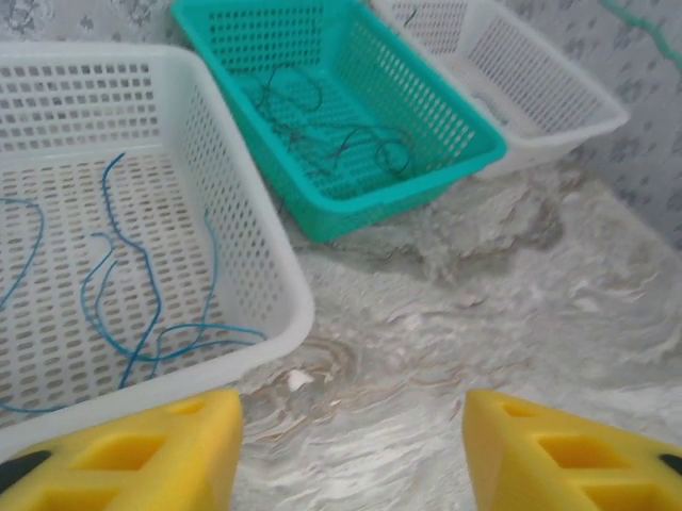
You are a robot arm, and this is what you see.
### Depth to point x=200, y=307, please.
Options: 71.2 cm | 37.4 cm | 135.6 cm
37.4 cm

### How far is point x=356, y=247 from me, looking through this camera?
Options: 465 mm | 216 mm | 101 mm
465 mm

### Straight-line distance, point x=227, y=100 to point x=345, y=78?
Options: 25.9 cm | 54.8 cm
25.9 cm

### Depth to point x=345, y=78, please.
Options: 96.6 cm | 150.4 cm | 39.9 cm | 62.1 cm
62.1 cm

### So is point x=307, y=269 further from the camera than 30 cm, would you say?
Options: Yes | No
Yes

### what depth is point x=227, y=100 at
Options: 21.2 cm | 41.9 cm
41.9 cm

